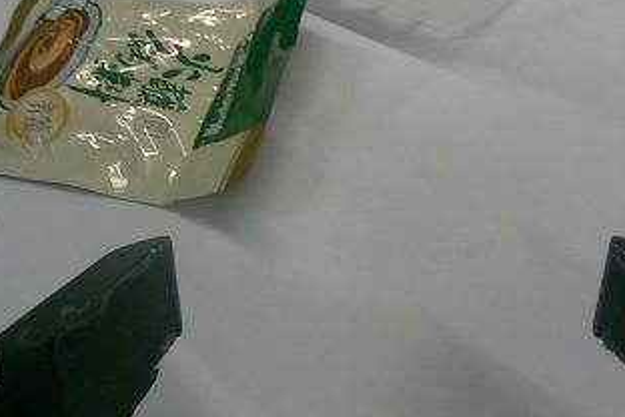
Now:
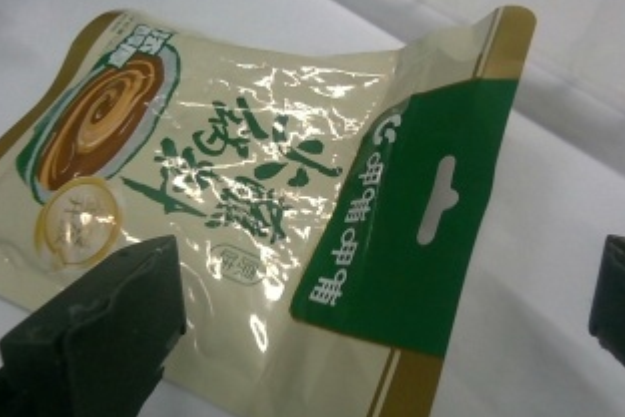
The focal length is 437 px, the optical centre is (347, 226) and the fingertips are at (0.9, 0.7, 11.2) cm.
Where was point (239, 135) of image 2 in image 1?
[149, 54]
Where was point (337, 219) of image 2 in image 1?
[221, 93]
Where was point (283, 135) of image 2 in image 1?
[181, 51]
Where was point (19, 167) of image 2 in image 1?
out of view
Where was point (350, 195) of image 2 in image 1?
[228, 78]
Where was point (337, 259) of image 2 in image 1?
[220, 112]
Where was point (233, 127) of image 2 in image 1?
[145, 48]
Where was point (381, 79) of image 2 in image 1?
[247, 13]
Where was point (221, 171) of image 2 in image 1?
[139, 75]
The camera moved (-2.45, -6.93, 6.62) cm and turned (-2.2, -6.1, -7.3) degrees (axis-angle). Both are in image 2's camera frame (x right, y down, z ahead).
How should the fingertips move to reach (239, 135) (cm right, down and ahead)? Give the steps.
Match in image 1: (149, 54)
Lens distortion: small
Without the rotation = (149, 54) rotated by (2.2, 6.1, 7.3) degrees = (223, 21)
Parallax in y = 21 - 135 = -114 px
Pixels from centre = 21 - 226 = -205 px
Depth = (focal length · move down - pixels from centre · move ahead) / parallax = (437 · (-6.93) - (-205) · 6.62) / (-114) = (-3028.41 - (-1357.1)) / (-114) = -1671.31 / (-114) = 14.7 cm
Right of the camera = (x - centre x) · depth / focal length = (239 - 347) · 14.7 / 437 = -3.6 cm
Down from the camera = (y - centre y) · depth / focal length = (135 - 226) · 14.7 / 437 = -3.1 cm
From the fingertips = (right, down, depth) - fingertips = (-3.6, -3.1, 14.7) - (0.9, 0.7, 11.2) = (-4.5, -3.8, 3.5) cm
Between the fingers? no
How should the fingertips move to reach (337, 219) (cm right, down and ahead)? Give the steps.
Match in image 1: (221, 93)
Lens distortion: small
Without the rotation = (221, 93) rotated by (2.2, 6.1, 7.3) degrees = (287, 66)
Parallax in y = 66 - 219 = -153 px
Pixels from centre = 66 - 226 = -160 px
Depth = (focal length · move down - pixels from centre · move ahead) / parallax = (437 · (-6.93) - (-160) · 6.62) / (-153) = (-3028.41 - (-1059.2)) / (-153) = -1969.21 / (-153) = 12.9 cm
Right of the camera = (x - centre x) · depth / focal length = (337 - 347) · 12.9 / 437 = -0.3 cm
Down from the camera = (y - centre y) · depth / focal length = (219 - 226) · 12.9 / 437 = -0.2 cm
From the fingertips = (right, down, depth) - fingertips = (-0.3, -0.2, 12.9) - (0.9, 0.7, 11.2) = (-1.2, -0.9, 1.7) cm
Between the fingers? no
